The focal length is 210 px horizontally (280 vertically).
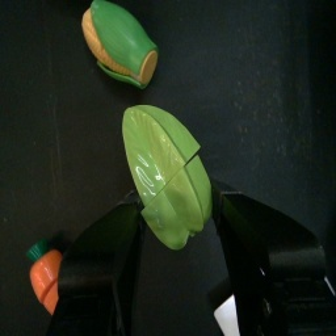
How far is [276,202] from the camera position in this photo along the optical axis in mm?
194

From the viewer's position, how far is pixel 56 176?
0.670 ft

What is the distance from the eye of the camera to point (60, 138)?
20.4cm

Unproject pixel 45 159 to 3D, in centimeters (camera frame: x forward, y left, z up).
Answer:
(20.5, 12.4, 0.6)

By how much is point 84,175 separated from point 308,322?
0.627 ft

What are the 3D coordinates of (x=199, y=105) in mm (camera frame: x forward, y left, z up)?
(197, -28, 44)

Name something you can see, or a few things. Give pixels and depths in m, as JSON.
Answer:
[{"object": "starfruit", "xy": [168, 171], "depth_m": 0.107}]

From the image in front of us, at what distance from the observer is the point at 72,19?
0.20 metres

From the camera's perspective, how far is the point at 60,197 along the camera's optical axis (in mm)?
204

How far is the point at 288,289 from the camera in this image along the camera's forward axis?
7.0 centimetres

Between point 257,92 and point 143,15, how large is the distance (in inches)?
4.84

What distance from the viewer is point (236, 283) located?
0.347 ft

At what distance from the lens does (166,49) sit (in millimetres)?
197

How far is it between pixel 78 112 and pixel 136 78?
0.07 m

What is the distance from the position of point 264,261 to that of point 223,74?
0.15 metres
